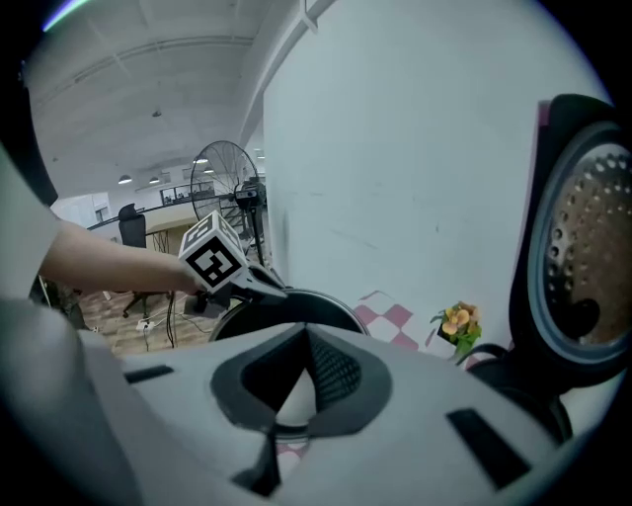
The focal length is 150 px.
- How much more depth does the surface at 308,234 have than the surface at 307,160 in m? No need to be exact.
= 0.17
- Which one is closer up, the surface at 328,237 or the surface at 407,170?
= surface at 407,170
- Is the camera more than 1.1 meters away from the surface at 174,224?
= yes
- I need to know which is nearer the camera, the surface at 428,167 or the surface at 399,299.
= surface at 428,167
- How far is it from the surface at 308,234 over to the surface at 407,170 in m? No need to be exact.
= 0.62
